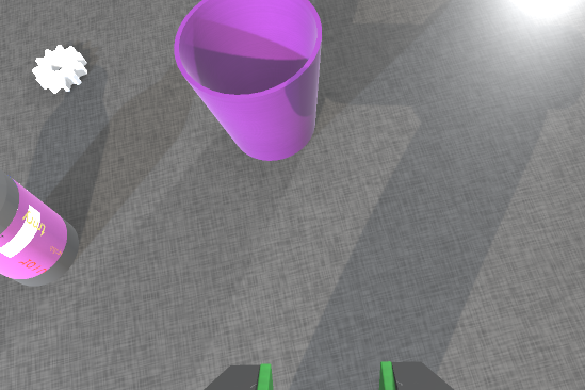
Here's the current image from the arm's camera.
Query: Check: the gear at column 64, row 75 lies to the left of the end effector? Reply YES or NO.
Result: YES.
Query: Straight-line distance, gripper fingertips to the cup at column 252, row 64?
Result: 310 mm.
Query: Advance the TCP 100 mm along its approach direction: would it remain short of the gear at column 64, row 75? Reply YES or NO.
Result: YES.
